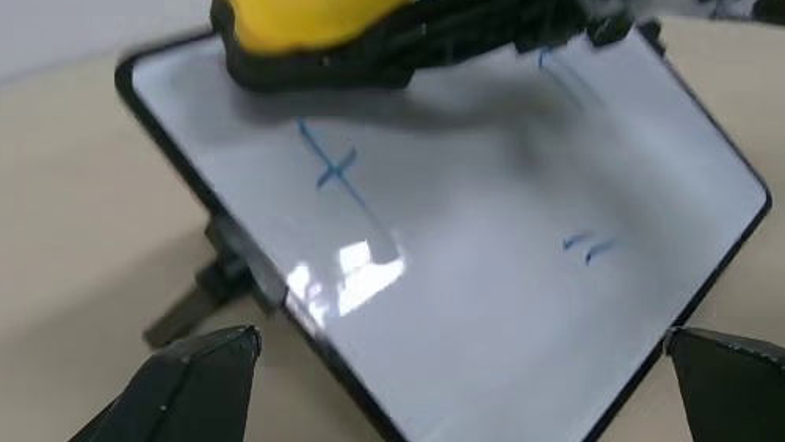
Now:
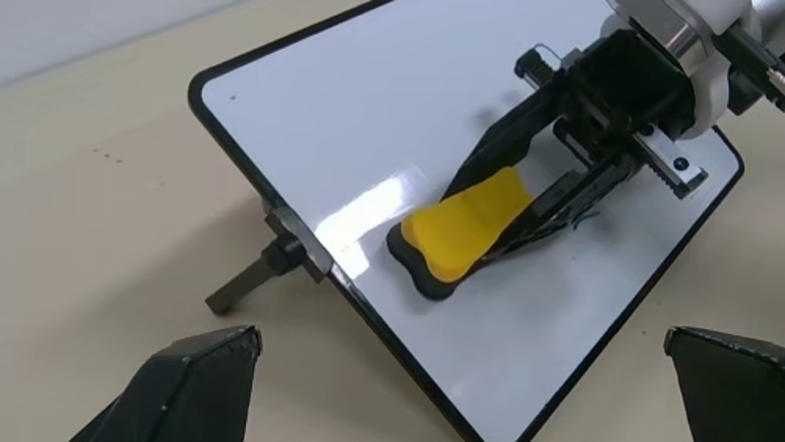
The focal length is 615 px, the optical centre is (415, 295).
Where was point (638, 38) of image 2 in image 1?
moved
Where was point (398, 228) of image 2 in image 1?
moved
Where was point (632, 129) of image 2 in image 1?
moved
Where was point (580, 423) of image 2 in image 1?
out of view
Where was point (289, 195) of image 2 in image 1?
[246, 223]
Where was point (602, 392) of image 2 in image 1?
out of view
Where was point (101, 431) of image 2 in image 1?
on the gripper
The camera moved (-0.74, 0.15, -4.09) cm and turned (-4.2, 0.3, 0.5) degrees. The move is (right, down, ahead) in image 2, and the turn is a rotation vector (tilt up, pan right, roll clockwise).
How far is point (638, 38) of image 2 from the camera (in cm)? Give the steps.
In image 1: it moved, so can't triangulate
Depth ≈ 23.5 cm
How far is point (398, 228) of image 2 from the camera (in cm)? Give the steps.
In image 1: it moved, so can't triangulate
Depth ≈ 24.4 cm
